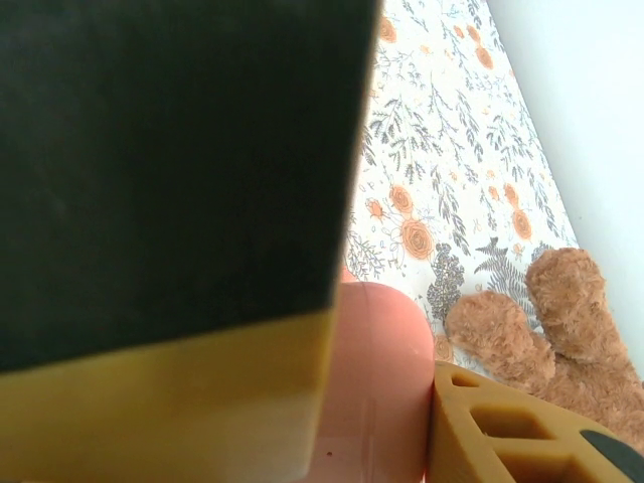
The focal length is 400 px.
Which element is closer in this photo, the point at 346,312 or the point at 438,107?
the point at 346,312

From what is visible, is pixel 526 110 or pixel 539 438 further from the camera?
pixel 526 110

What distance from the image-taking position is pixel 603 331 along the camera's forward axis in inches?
13.49

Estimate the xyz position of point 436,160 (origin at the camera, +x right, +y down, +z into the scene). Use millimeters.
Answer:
(126, -90, 443)

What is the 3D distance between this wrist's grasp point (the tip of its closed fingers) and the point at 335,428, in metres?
0.020

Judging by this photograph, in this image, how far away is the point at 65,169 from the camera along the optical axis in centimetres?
3.9

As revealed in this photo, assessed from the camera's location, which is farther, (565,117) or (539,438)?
(565,117)

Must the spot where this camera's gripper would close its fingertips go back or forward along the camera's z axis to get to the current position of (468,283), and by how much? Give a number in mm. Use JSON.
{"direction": "forward", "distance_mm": 316}

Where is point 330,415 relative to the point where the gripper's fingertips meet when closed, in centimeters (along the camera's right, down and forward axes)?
(0.1, -0.2, -2.1)

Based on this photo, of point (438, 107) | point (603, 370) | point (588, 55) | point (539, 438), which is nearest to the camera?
point (539, 438)

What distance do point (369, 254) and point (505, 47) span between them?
0.511 metres

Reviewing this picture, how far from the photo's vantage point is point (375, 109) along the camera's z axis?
1.359 ft

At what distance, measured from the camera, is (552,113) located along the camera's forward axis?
637mm

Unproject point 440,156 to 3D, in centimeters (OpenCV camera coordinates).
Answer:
(13.3, -9.6, 44.9)

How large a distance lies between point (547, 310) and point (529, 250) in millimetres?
158

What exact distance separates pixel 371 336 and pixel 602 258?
66.7 centimetres

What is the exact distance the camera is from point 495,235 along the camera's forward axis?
46.0 centimetres

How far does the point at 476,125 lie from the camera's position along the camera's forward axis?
0.513m

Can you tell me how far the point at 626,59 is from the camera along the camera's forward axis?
0.555 meters

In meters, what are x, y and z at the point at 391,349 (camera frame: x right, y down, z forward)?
(0.013, 0.020, 0.074)

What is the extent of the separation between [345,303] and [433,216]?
35.3 cm

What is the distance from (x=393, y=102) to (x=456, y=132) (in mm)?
99

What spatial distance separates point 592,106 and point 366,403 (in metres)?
0.694

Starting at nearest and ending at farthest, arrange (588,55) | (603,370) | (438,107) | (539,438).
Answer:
(539,438) → (603,370) → (438,107) → (588,55)

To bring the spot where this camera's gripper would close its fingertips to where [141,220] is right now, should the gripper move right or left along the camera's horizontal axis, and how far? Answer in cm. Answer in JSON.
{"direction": "left", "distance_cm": 1.9}

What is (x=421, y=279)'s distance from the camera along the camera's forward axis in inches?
14.73

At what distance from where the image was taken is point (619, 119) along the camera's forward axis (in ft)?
1.854
